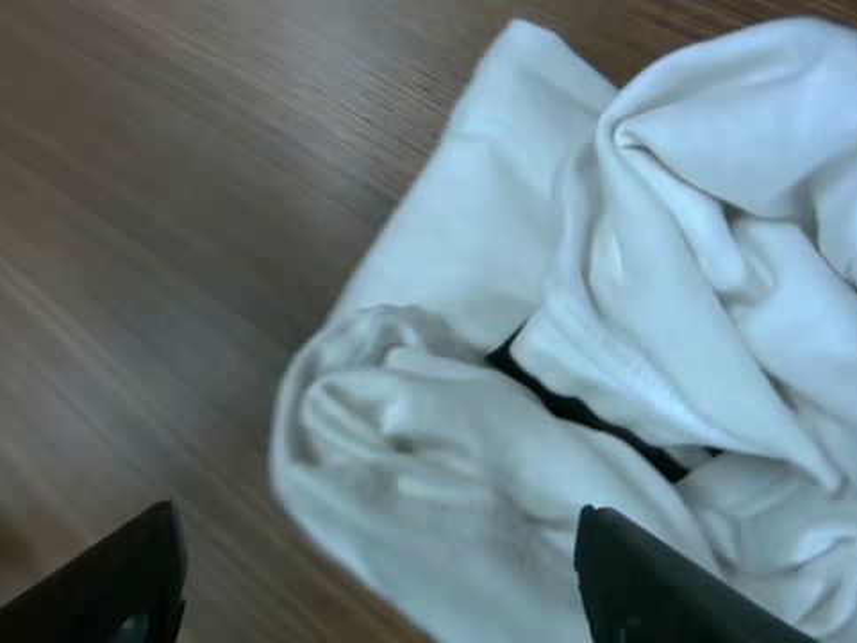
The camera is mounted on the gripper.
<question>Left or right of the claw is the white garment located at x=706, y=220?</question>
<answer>right</answer>
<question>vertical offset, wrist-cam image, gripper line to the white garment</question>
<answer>31 mm up</answer>
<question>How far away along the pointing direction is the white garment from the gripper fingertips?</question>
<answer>81 mm</answer>
